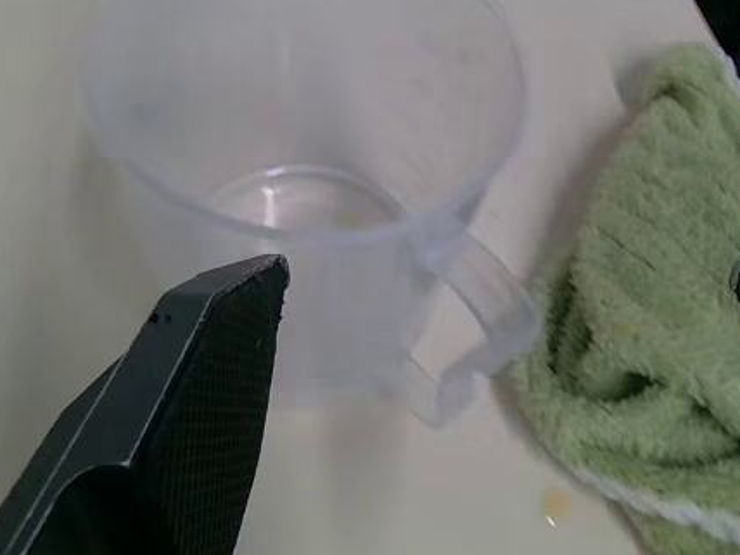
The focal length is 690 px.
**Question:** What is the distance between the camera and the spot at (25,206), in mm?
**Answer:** 220 mm.

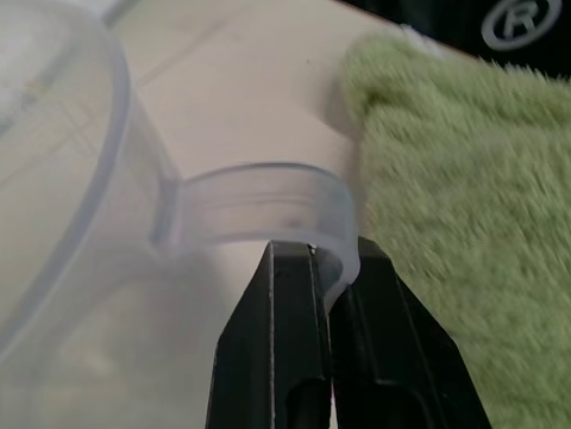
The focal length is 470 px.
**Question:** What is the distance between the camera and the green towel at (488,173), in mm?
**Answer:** 116 mm.

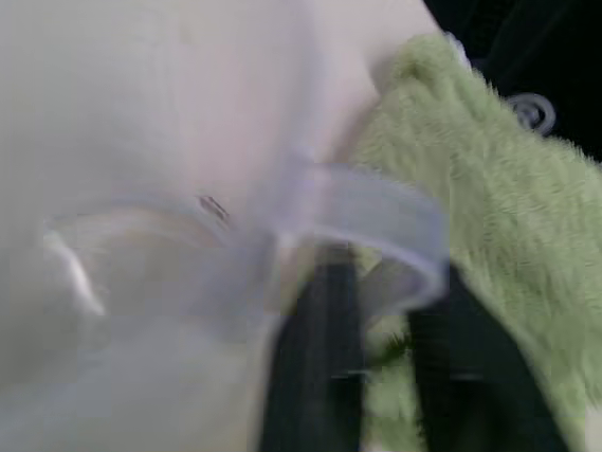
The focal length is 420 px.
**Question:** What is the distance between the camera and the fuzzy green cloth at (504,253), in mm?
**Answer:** 141 mm.

